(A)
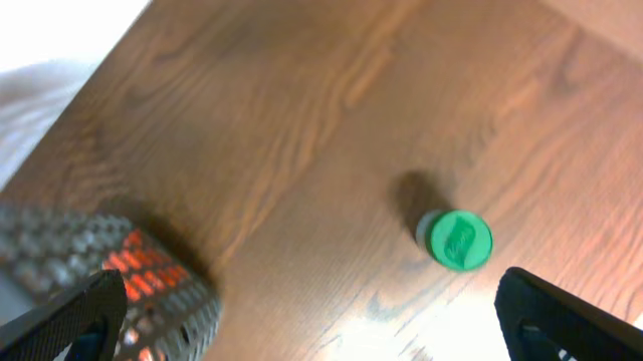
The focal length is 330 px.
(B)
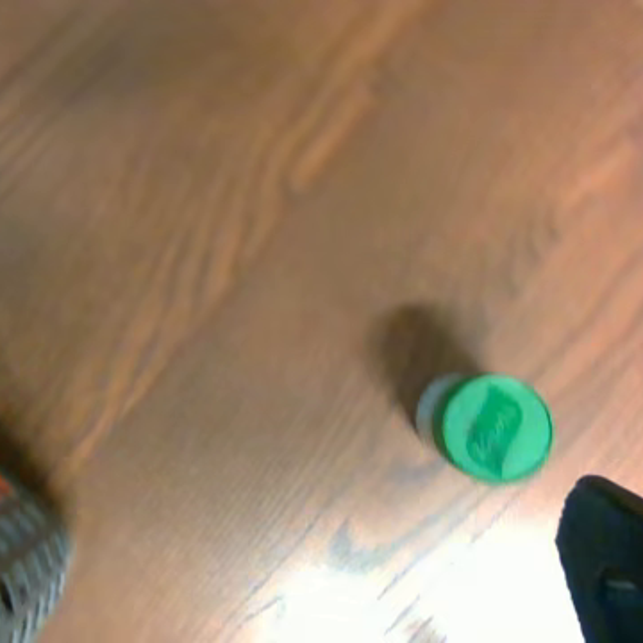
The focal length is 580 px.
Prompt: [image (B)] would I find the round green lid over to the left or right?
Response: right

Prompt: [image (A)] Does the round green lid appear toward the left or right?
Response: right

